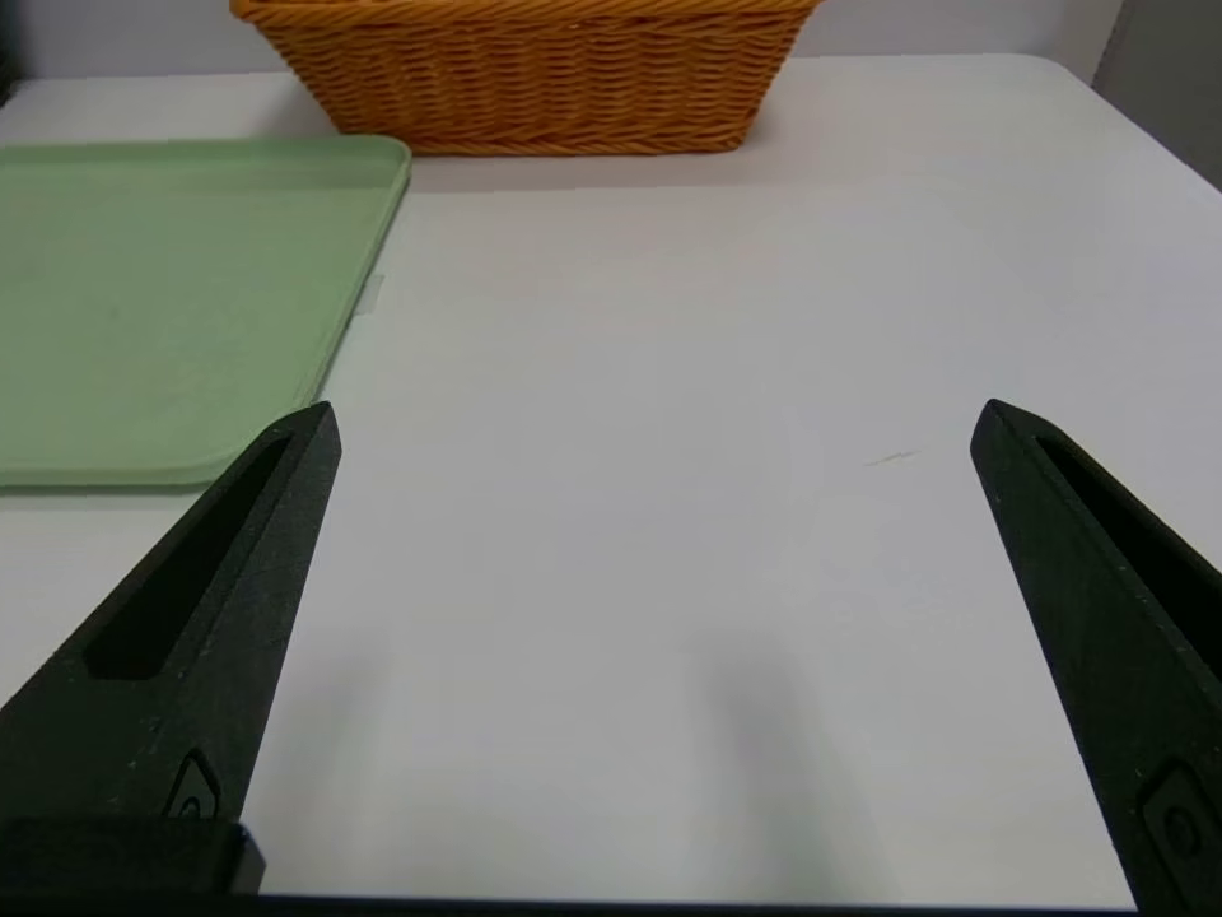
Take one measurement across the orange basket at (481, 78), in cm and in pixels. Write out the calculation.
Actual span ≈ 24.0 cm
Opposite edges: (299, 77), (773, 77)
Span in pixels = 773 − 299 = 474 px
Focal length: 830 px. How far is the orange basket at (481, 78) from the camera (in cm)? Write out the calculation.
Depth = focal length × actual span ÷ span in pixels = 830 × 24.0 ÷ 474 = 42.0 cm
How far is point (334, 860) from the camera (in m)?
0.177
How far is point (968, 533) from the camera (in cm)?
23.9
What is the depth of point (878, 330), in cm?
31.6
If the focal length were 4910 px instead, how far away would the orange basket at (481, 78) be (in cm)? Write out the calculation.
Depth = focal length × actual span ÷ span in pixels = 4910 × 24.0 ÷ 474 = 248.6 cm
